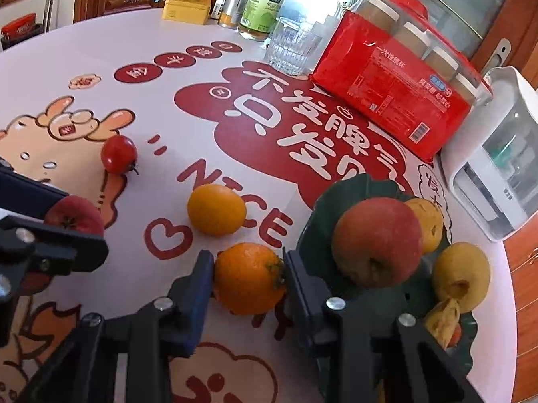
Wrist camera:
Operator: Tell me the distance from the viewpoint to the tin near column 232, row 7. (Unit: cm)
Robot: 43.5 cm
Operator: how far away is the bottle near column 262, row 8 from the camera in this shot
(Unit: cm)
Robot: 39.8 cm
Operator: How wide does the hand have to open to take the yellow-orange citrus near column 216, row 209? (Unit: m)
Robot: 0.036 m
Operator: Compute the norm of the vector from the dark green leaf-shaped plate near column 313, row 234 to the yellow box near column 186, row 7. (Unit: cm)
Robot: 52.0 cm
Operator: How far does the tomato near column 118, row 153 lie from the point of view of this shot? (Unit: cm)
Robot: 14.6 cm
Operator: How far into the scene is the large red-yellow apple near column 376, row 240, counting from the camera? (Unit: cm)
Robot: 12.9 cm
